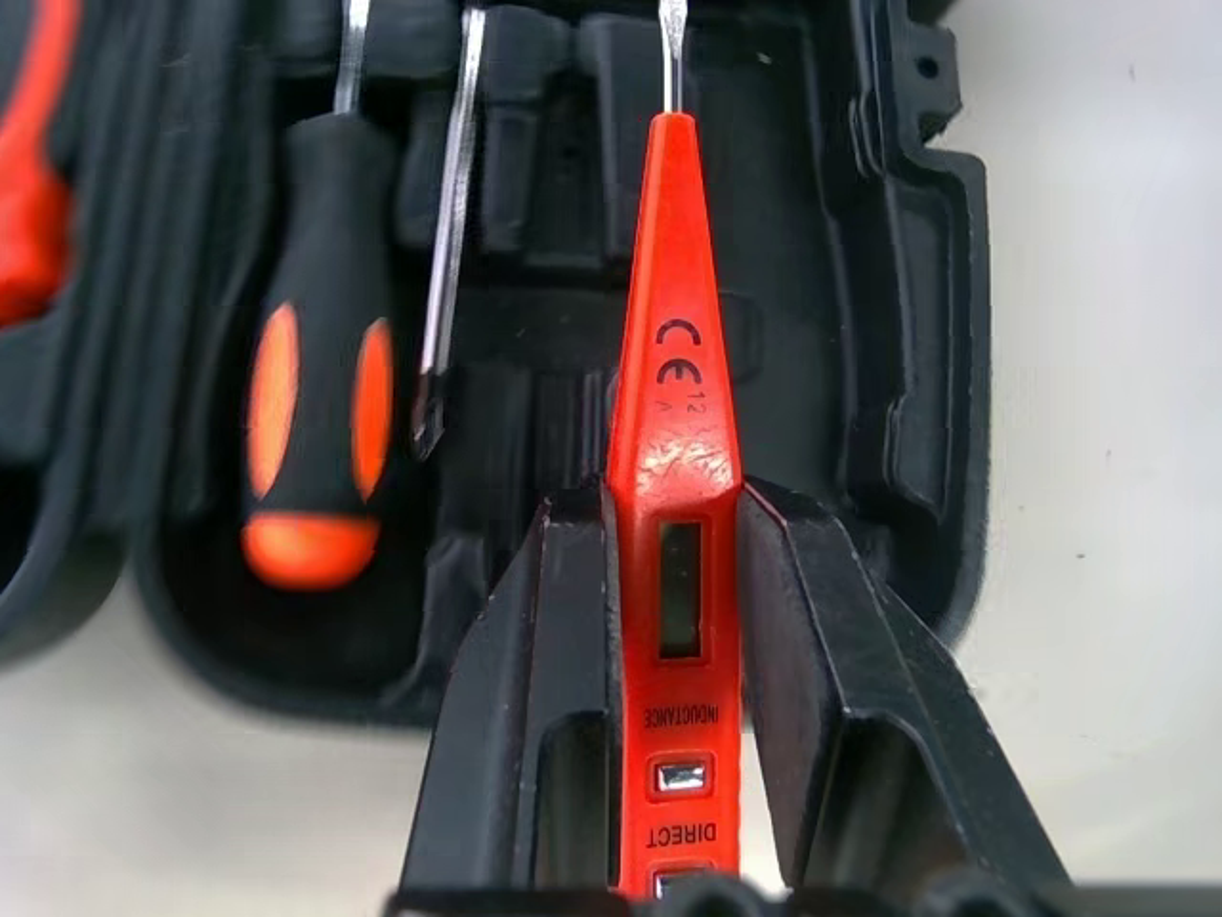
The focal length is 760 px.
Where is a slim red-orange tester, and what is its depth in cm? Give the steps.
Position in the image: (674, 478)
Edges: (611, 448), (736, 448)
Size in the image = 736 - 611 = 125 px
Physical size ≈ 1.6 cm
Depth = focal length × physical size / size in the image = 760 × 1.6 / 125 = 9.7 cm
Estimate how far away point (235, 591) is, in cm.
12.1
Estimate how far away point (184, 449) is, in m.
0.121
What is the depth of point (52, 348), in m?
0.120
